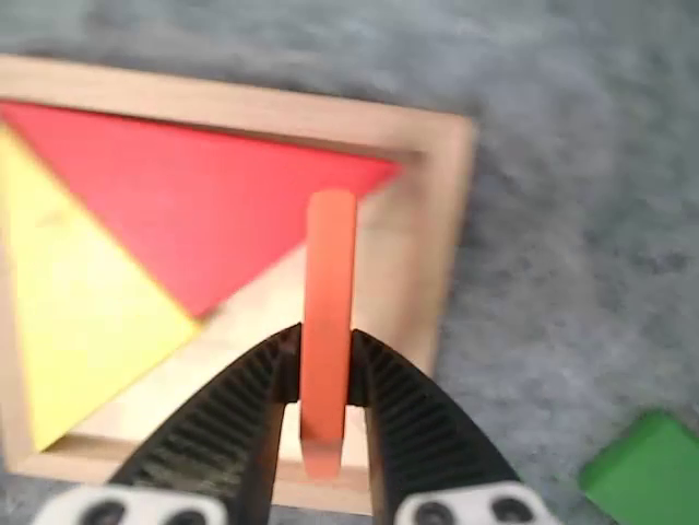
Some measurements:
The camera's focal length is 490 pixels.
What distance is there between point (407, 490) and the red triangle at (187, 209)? Looks like 8.2 cm.
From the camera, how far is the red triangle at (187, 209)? 12.2 cm, roughly.
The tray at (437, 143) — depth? Its depth is about 12.0 cm.
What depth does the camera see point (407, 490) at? Around 7.8 cm.
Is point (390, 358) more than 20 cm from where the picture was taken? no
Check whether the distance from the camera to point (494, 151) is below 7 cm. no
